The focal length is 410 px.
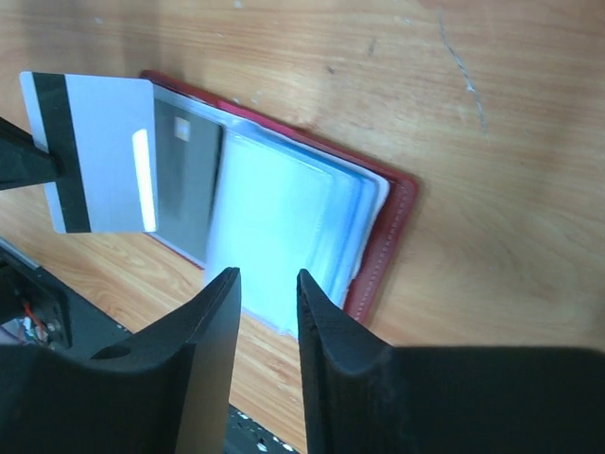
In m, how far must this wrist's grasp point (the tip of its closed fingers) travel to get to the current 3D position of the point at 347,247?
0.041

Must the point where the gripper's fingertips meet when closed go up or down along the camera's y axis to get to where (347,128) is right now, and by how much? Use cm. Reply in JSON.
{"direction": "up", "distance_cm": 5.8}

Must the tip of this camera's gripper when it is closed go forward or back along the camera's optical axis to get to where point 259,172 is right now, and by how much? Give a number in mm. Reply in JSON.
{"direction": "forward", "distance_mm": 34}

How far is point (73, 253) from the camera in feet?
1.133

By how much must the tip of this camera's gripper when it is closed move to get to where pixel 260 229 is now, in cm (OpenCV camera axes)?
(-0.7, -1.8, 4.5)

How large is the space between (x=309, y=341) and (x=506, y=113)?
0.099 meters

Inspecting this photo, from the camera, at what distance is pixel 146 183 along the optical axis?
201 mm

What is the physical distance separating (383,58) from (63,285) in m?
0.369

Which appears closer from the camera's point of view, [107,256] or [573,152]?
[573,152]

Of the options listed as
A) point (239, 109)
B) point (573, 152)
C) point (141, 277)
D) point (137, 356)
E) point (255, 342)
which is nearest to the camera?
point (137, 356)

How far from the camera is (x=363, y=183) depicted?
15.9cm

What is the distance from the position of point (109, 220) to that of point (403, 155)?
150 mm

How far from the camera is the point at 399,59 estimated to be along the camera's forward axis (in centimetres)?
14.4

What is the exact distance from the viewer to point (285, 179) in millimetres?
176

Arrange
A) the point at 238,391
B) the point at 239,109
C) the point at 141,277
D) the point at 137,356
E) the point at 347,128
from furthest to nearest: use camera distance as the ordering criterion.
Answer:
the point at 141,277
the point at 238,391
the point at 239,109
the point at 347,128
the point at 137,356

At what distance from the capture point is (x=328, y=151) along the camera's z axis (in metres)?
0.170

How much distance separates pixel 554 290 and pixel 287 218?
0.105m

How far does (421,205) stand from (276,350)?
128mm

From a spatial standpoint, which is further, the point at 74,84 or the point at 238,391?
the point at 238,391

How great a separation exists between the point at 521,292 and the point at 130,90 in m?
0.177

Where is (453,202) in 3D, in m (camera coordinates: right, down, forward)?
(0.055, -0.009, 0.152)

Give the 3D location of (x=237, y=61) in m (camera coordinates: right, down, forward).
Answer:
(-0.029, -0.074, 0.181)

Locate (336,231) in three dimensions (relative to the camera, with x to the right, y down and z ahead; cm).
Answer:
(1.4, 0.2, 17.2)

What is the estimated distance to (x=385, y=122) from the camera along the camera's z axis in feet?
0.508

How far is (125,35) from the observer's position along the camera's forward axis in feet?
0.704

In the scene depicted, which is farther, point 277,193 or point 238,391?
point 238,391

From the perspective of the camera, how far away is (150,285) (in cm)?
29.0
